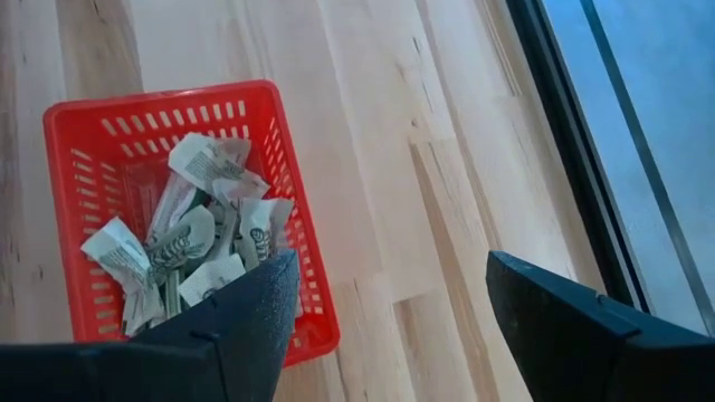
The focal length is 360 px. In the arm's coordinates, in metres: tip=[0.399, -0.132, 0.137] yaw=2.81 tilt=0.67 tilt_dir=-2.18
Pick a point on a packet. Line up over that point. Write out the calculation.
Packet: at (264, 212)
Spot straight below the gripper: (333, 287)
Gap right in the image ≈ -0.046 m
Gap up in the image ≈ 0.036 m
Image right, in the arm's axes = (cos(yaw), sin(yaw)) = (cos(2.81), sin(2.81)) = (-0.946, 0.326)
Image up, in the arm's axes = (-sin(yaw), cos(yaw)) = (-0.326, -0.946)
Move = gap right * image right + gap up * image up = -0.046 * (-0.946, 0.326) + 0.036 * (-0.326, -0.946) = (0.032, -0.049) m
New position = tip + move = (0.399, -0.132) + (0.032, -0.049) = (0.431, -0.181) m
Distance to move = sqrt(0.032^2 + (-0.049)^2) = 0.059 m
Lined up already (within 0.02 m)? 0.059 >= 0.02, so no
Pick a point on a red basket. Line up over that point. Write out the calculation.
Red basket: at (113, 137)
Spot straight below the gripper: (333, 287)
Gap right in the image ≈ -0.134 m
Gap up in the image ≈ 0.079 m
Image right, in the arm's axes = (cos(yaw), sin(yaw)) = (cos(2.81), sin(2.81)) = (-0.946, 0.326)
Image up, in the arm's axes = (-sin(yaw), cos(yaw)) = (-0.326, -0.946)
Move = gap right * image right + gap up * image up = -0.134 * (-0.946, 0.326) + 0.079 * (-0.326, -0.946) = (0.101, -0.118) m
New position = tip + move = (0.399, -0.132) + (0.101, -0.118) = (0.500, -0.250) m
Distance to move = sqrt(0.101^2 + (-0.118)^2) = 0.155 m
Lined up already (within 0.02 m)? 0.155 >= 0.02, so no
